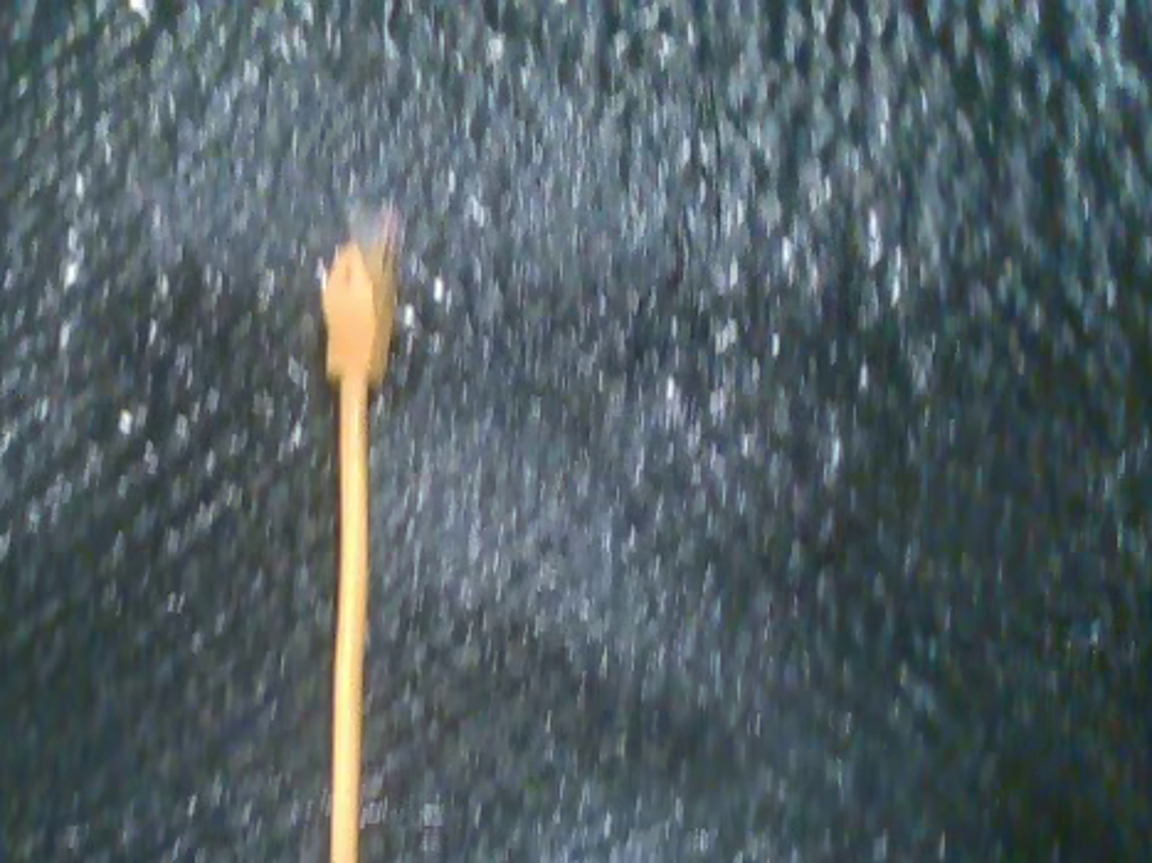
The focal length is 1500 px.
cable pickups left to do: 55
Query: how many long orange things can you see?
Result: just one
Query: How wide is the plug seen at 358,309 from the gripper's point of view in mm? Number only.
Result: 16
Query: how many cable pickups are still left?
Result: 55 pickups
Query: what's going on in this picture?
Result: a thin orange cable-like thing with a wider end lies against a dark, speckled surface, and the shot is a bit blurry.
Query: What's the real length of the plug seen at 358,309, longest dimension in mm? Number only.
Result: 36
